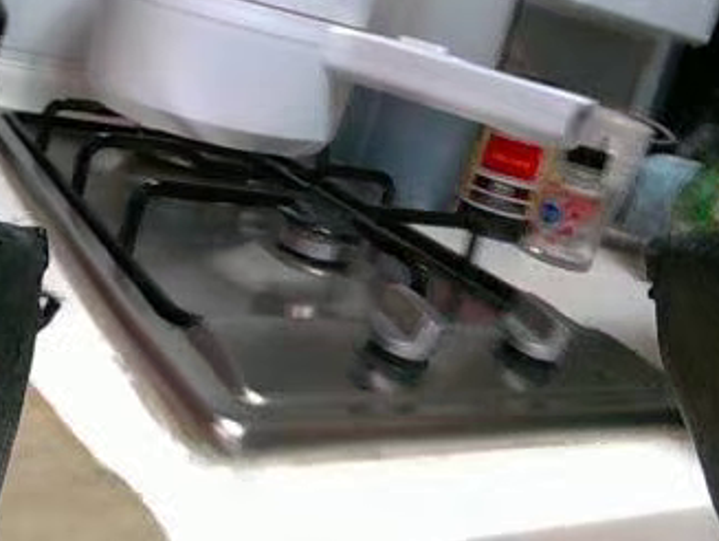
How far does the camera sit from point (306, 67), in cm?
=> 56.6 cm
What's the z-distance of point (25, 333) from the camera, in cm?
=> 9.2 cm
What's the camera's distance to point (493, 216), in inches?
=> 29.7 in
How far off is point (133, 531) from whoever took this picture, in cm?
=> 25.8 cm
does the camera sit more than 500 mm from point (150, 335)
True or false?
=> false
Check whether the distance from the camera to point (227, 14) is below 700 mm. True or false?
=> true
